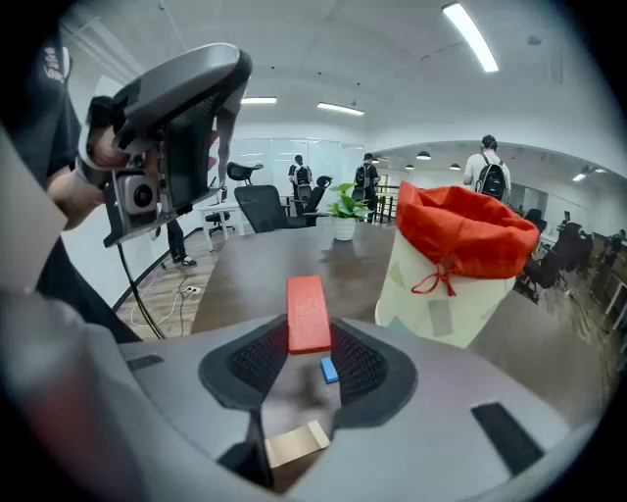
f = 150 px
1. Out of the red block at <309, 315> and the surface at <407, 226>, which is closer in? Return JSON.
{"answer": "red block at <309, 315>"}
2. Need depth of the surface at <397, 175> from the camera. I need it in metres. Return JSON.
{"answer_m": 4.57}
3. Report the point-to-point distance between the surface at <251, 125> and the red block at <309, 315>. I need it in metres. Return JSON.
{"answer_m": 4.88}
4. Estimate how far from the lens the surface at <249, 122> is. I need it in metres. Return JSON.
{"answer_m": 3.16}
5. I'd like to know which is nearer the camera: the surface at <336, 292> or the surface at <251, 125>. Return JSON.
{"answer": "surface at <336, 292>"}
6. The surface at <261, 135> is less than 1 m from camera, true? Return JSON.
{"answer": false}
